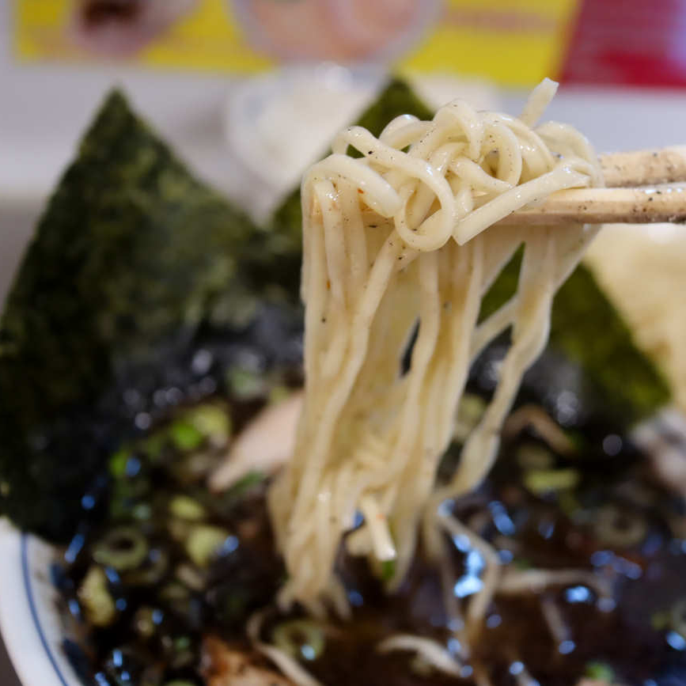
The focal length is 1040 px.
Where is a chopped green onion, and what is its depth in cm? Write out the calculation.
Pixel: (96, 597)
Opposite edges: (91, 566), (103, 625)
Apparent size = √((103 − 91)² + (625 − 566)²) = 60 px
True size ≈ 1.4 cm
Depth = focal length × true size / apparent size = 1040 × 1.4 / 60 = 24.3 cm
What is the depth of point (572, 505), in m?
0.301
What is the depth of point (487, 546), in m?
0.280
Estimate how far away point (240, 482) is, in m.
0.285
